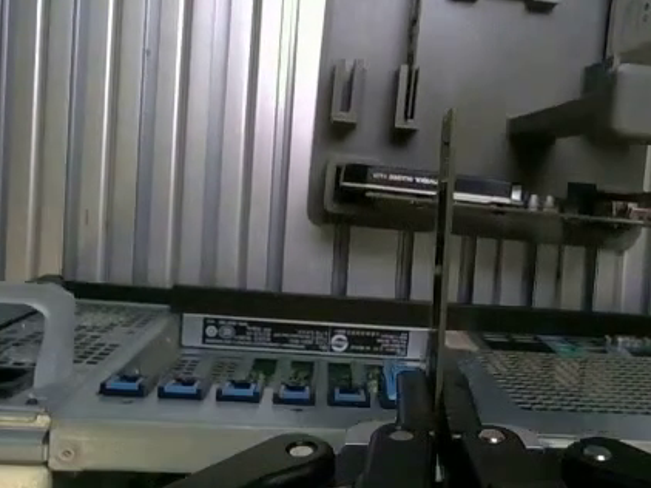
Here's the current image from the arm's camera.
| lens-to-spot at pixel x=34, y=252 distance | 36.7 cm. |
| the spot at pixel x=252, y=141 distance from viewpoint | 36.3 cm. |
| farther object (the spot at pixel x=611, y=34 | the spot at pixel x=330, y=408) | The spot at pixel x=611, y=34. |
| the spot at pixel x=101, y=306 depth value | 35.7 cm. |
| camera range to the spot at pixel x=489, y=482 | 9.1 cm. |
| depth to the spot at pixel x=522, y=28 | 35.2 cm. |
